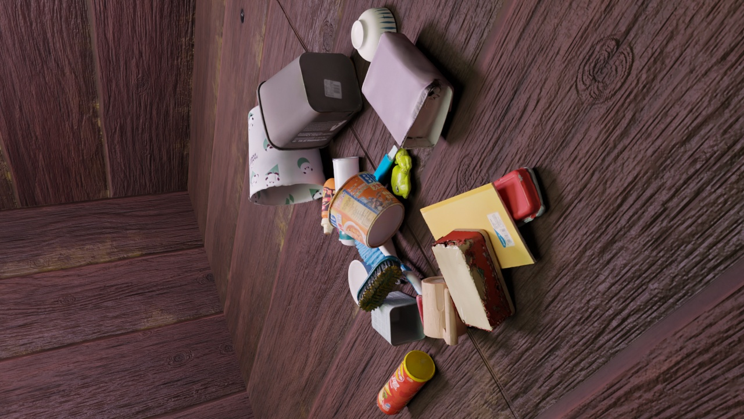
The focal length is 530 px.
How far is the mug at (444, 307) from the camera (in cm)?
101.0
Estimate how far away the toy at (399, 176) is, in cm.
114.9
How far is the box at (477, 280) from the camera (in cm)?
90.8
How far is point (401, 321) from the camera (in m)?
1.154
